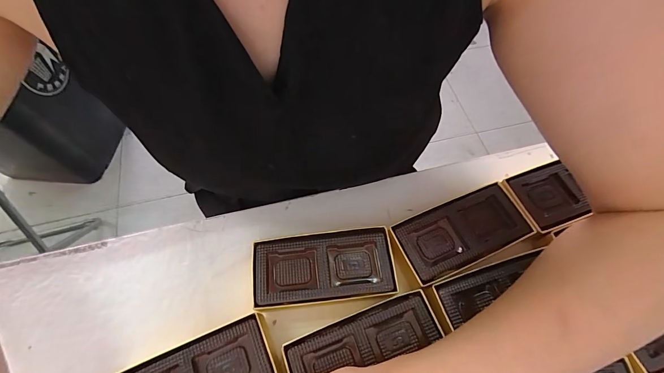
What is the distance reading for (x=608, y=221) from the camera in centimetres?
19.6

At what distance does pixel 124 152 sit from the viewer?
1.210m

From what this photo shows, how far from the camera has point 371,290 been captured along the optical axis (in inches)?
10.07

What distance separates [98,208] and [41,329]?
98.0cm

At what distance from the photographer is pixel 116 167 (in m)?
1.178

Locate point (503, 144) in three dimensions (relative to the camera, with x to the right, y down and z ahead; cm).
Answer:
(65.4, -16.1, 121.9)

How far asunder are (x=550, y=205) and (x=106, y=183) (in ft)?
4.314

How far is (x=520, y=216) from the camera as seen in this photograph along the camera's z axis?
0.280 metres

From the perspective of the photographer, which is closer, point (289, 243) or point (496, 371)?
point (496, 371)

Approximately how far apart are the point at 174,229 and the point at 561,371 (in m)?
0.313

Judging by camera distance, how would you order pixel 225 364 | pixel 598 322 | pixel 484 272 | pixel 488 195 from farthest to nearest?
pixel 488 195 > pixel 484 272 > pixel 225 364 > pixel 598 322

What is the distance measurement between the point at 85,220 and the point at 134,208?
0.142m

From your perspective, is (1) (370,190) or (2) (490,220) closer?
(2) (490,220)

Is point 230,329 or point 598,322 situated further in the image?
point 230,329

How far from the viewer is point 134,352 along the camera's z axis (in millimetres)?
258

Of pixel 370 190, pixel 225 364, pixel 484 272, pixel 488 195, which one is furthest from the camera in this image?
pixel 370 190

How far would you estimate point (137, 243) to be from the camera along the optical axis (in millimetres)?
299

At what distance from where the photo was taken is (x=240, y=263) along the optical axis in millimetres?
292

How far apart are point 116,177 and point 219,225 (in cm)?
108.0

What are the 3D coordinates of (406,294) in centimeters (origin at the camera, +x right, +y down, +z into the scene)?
(5.8, 8.5, 25.0)

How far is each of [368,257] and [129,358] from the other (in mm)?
208

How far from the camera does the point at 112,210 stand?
1081 mm

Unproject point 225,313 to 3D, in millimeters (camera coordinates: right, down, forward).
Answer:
(-90, 109, 272)
